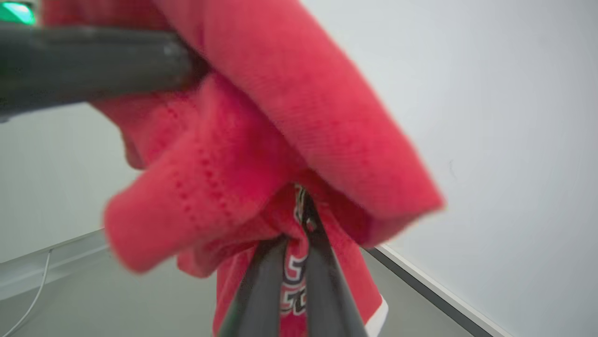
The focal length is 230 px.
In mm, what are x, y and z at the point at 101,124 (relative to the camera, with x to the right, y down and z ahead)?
(-448, -138, 512)

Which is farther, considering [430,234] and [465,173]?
[430,234]

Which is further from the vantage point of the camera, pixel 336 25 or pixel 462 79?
pixel 336 25

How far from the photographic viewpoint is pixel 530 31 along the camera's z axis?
322mm

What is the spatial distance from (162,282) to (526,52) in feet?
2.658

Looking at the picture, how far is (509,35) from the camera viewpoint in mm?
344

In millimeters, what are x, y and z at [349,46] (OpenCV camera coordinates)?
(136, -361, 593)

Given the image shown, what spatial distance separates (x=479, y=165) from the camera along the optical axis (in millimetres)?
440

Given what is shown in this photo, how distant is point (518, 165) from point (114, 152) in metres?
0.856

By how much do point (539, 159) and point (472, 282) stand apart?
313 mm

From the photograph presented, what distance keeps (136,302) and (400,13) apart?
33.24 inches

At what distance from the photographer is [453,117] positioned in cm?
45.1

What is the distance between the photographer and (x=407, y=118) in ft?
1.739

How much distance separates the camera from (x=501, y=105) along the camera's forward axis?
382 mm

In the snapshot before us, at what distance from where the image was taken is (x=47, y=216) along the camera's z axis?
482mm

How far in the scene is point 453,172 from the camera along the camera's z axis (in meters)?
0.483

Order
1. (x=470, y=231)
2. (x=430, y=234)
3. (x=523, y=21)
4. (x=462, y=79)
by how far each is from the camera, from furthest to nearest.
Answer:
(x=430, y=234) → (x=470, y=231) → (x=462, y=79) → (x=523, y=21)

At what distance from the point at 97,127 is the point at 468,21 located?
783mm

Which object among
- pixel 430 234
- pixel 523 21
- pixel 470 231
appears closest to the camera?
pixel 523 21

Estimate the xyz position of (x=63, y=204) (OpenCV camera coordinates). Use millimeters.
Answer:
(-536, 46, 505)

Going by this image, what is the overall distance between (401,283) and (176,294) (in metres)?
0.570

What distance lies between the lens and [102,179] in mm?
558

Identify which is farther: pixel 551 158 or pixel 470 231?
pixel 470 231
